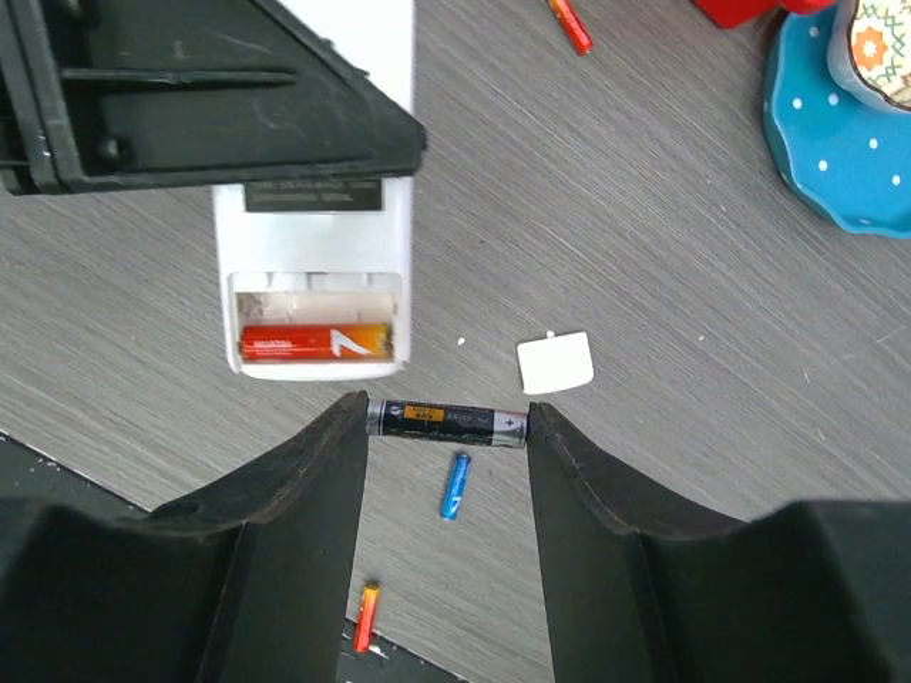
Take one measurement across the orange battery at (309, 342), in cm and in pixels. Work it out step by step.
Physical size: about 4.3 cm
Edge pixels: (239, 342), (390, 342)
Size in the image = 390 - 239 = 151 px
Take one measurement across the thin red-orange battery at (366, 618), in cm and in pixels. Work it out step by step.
Physical size: about 4.4 cm
Edge pixels: (360, 650), (373, 582)
Size in the image = sqrt((373 - 360)^2 + (650 - 582)^2) = 69 px
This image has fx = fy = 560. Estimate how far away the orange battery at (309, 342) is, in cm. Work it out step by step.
Distance from the camera = focal length * physical size / size in the image = 560 * 4.3 / 151 = 15.9 cm
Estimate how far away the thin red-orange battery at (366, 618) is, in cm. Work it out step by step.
Distance from the camera = focal length * physical size / size in the image = 560 * 4.4 / 69 = 35.7 cm
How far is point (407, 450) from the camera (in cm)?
35.3
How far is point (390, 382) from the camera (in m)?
0.35
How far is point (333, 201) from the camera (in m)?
0.15
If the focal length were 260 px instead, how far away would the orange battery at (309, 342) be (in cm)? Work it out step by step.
Distance from the camera = focal length * physical size / size in the image = 260 * 4.3 / 151 = 7.4 cm
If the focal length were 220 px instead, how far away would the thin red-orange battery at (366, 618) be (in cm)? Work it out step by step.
Distance from the camera = focal length * physical size / size in the image = 220 * 4.4 / 69 = 14.0 cm
